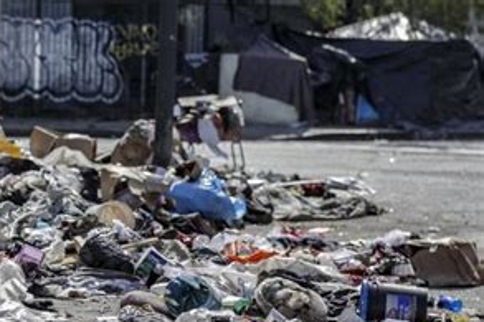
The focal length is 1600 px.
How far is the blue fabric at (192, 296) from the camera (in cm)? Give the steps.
Edge pixels: (164, 298), (219, 298)
Actual size ≈ 37.8 cm
Size in pixels = 219 − 164 = 55 px
Depth = focal length × actual size ÷ size in pixels = 1600 × 37.8 ÷ 55 = 1099.6 cm
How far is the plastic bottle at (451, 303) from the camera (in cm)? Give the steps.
Edge pixels: (436, 300), (463, 306)
Actual size ≈ 20.2 cm
Size in pixels = √((463 − 436)² + (306 − 300)²) = 28 px
Depth = focal length × actual size ÷ size in pixels = 1600 × 20.2 ÷ 28 = 1154.3 cm
